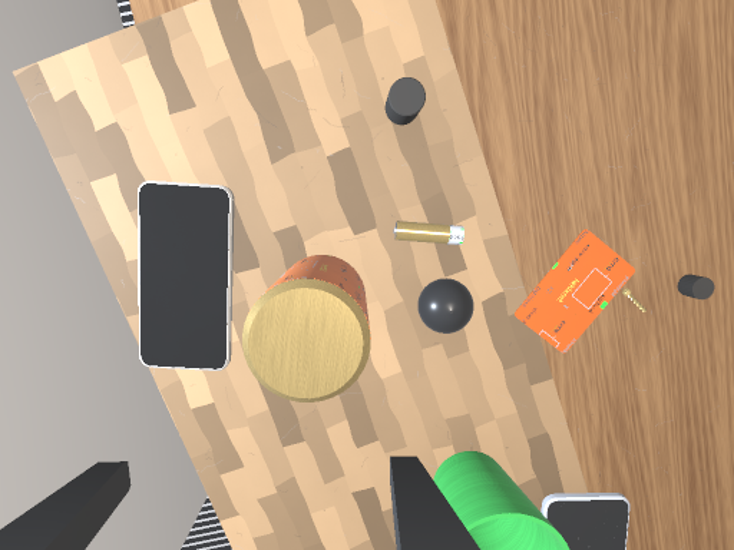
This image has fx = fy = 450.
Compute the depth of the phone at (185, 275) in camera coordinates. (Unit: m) 0.335
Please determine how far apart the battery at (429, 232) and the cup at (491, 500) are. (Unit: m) 0.184
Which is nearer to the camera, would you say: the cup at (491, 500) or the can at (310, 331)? can
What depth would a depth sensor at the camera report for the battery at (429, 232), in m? 0.329
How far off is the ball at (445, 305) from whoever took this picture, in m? 0.311
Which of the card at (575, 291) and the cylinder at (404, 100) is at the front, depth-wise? cylinder
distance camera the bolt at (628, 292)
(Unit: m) 0.349
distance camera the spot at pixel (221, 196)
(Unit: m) 0.327
